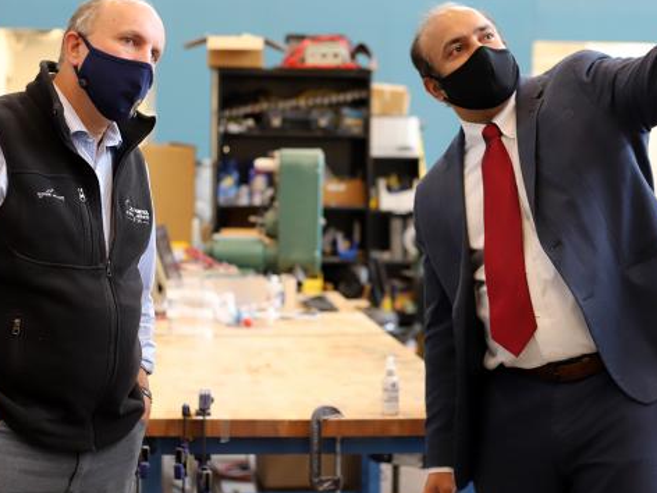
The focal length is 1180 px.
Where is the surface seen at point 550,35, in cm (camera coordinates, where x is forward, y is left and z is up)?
(1152, -219, 208)

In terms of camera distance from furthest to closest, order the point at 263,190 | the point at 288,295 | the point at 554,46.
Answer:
1. the point at 554,46
2. the point at 263,190
3. the point at 288,295

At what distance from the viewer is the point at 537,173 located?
2.22 m

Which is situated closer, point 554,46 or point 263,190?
point 263,190

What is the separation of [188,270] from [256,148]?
2705 millimetres

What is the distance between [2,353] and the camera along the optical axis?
213 centimetres

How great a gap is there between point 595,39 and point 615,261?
9.97 meters

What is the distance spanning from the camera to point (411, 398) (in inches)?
126

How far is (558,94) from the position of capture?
7.44 feet

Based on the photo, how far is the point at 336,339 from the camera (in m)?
4.44

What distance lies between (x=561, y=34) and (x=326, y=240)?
454 cm

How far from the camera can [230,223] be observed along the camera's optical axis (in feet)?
26.8

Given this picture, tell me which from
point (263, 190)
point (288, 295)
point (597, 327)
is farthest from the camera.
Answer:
point (263, 190)

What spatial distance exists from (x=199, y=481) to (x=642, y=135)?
1433mm

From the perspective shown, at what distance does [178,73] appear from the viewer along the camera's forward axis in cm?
1100

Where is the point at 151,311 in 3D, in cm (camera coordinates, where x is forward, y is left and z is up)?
(256, 38, -14)

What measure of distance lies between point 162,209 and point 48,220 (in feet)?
17.5

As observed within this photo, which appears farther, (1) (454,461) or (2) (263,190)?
(2) (263,190)

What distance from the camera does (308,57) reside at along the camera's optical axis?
7.80 meters

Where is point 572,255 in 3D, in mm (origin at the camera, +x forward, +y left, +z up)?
(2127, -443, -16)

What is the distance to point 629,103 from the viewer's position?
6.94ft

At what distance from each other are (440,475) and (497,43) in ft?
2.95

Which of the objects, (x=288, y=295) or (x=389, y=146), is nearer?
(x=288, y=295)
